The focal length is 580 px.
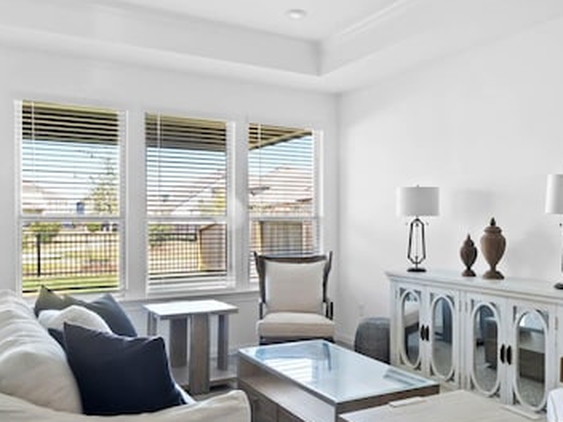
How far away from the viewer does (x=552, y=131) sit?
3804mm

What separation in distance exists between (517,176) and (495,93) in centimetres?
67

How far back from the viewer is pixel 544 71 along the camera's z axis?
3.85 metres

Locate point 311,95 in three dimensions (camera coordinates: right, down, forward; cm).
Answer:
(31, -118, 593)

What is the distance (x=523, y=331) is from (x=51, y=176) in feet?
12.5

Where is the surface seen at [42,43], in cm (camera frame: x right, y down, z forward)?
(-180, -126, 457)

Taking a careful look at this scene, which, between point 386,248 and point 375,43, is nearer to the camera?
point 375,43

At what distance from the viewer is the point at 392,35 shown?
14.3ft

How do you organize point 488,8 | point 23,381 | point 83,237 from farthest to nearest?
1. point 83,237
2. point 488,8
3. point 23,381

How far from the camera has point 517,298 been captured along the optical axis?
3.47m

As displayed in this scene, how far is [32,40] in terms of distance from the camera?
14.7ft

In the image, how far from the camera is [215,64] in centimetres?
498

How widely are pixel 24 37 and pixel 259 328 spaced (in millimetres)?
2801

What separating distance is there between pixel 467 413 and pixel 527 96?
2635 millimetres

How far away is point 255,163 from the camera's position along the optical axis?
5.75 meters

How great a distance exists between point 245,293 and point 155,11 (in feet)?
8.61

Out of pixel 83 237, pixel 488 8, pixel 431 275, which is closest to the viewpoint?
pixel 488 8

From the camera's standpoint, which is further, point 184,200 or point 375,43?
point 184,200

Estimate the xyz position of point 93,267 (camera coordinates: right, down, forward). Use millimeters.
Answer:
(-1582, 485, 5053)

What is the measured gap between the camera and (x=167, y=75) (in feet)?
17.2

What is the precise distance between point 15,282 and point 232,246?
6.12 feet

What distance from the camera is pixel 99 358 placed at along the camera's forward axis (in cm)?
201

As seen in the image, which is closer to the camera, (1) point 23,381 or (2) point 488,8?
(1) point 23,381
